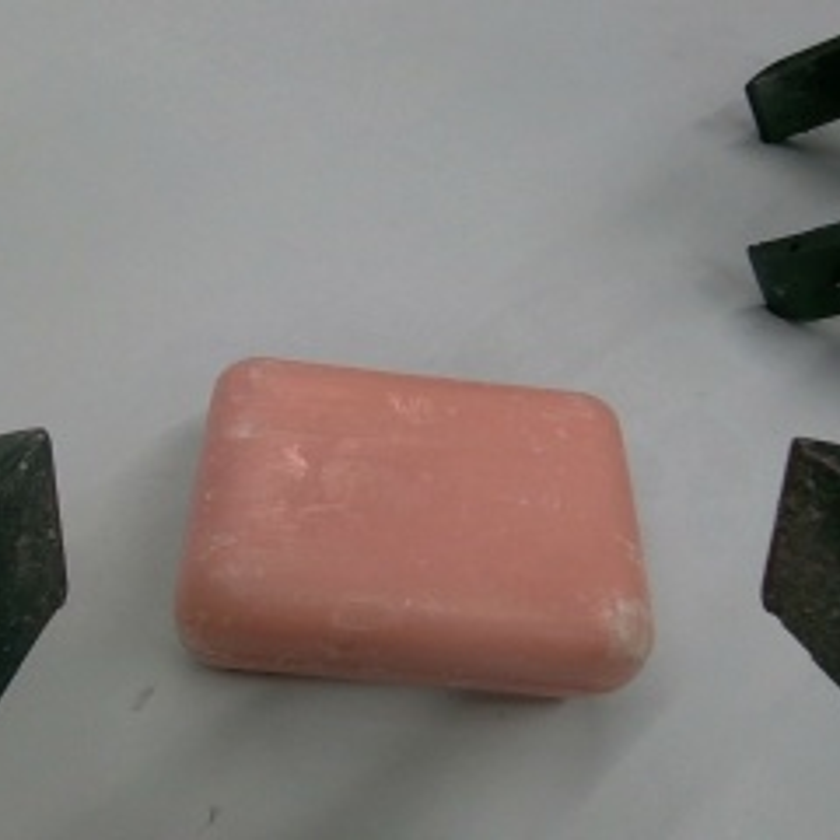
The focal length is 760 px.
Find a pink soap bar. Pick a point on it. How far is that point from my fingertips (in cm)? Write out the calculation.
Where the fingertips would meet: at (401, 470), depth ≈ 11.4 cm
Pink soap bar: at (414, 533), depth ≈ 12.1 cm
Forward = object depth - fingertip depth = 12.1 - 11.4 = 0.7 cm
Right of the fingertips ≈ 0.3 cm
Down from the fingertips ≈ 1.0 cm
Distance = sqrt(forward^2 + right^2 + down^2) = sqrt(0.7^2 + 0.3^2 + 1.0^2) = 1.3 cm
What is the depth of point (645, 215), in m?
0.217
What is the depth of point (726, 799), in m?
0.131
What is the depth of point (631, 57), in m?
0.266
